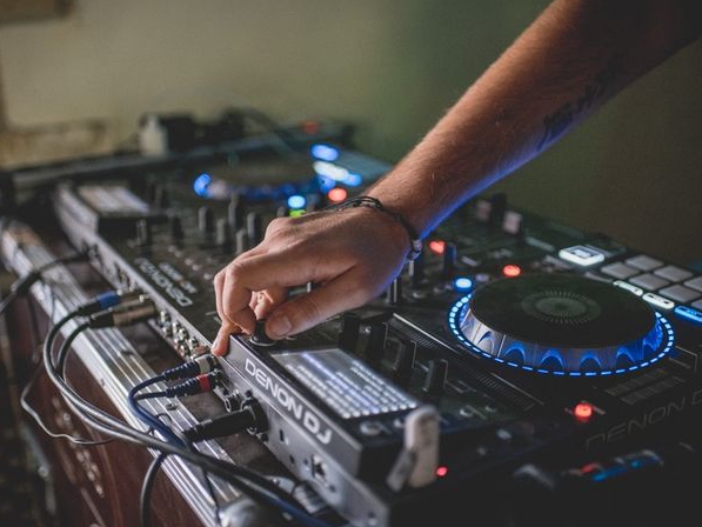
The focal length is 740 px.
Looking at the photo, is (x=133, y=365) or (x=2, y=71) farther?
(x=2, y=71)

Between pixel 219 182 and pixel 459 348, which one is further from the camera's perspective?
pixel 219 182

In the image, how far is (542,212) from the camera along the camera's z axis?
1538 mm

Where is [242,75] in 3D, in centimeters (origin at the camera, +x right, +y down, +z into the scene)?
(-30, -52, 203)

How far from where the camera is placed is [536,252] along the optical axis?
1.05m

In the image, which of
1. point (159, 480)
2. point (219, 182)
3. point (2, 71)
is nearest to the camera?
point (159, 480)

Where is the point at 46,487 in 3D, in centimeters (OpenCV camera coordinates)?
(-65, 48, 157)

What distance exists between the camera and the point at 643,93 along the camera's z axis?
4.30ft

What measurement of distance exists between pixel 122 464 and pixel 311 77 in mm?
1238

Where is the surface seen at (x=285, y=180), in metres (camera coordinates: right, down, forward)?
(-0.12, -0.15, 1.33)

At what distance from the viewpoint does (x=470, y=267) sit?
99 cm

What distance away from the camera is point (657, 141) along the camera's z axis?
1321 millimetres

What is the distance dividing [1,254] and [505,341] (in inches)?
41.7

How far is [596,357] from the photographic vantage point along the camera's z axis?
73 cm

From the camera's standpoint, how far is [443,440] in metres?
0.61

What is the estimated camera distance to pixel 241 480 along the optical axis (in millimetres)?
638

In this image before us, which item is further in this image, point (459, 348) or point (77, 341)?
point (77, 341)

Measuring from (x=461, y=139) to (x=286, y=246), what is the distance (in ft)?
0.88

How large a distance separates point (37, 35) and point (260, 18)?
2.08 ft

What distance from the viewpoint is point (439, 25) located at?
1602 millimetres

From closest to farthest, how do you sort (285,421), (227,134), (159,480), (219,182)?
1. (285,421)
2. (159,480)
3. (219,182)
4. (227,134)

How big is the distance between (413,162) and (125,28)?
1469 mm

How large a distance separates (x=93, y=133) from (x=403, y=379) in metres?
1.73
